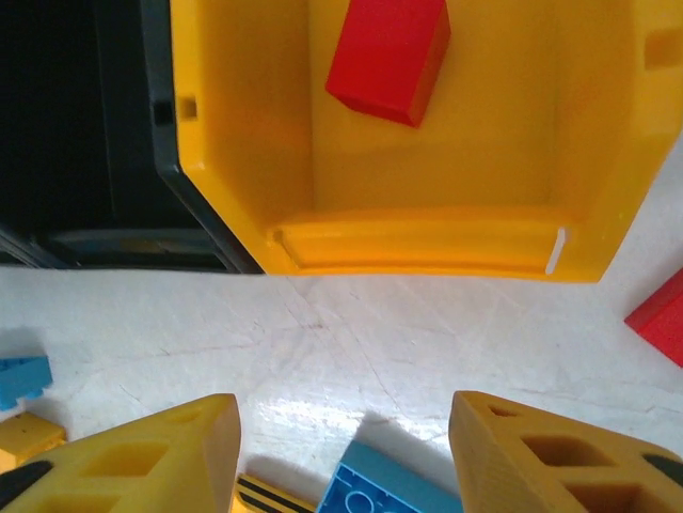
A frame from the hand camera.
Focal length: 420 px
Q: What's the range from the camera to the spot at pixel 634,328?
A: 15.0 cm
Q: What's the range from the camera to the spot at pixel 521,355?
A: 17.3 cm
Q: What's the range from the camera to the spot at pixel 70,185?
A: 20.4 cm
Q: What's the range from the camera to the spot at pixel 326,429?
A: 20.8 cm
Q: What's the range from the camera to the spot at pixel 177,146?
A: 12.3 cm
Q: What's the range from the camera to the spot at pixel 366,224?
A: 14.1 cm
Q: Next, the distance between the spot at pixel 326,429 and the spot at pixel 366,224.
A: 11.8 cm
